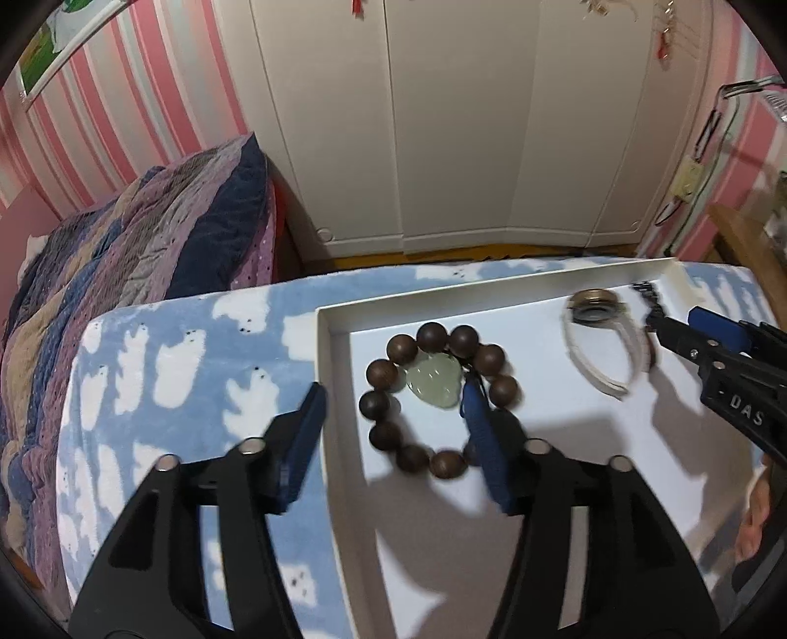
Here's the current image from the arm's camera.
Taking the camera as the origin, where is the dark stone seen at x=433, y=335? Express it as x, y, z in inches along x right, y down, z forward.

(0.9, 0.5, 6.9)

Where is the pale green pendant located with respect to the camera? Answer as x, y, z in inches, with axes x right, y down, z forward.

(1.0, 1.5, 7.1)

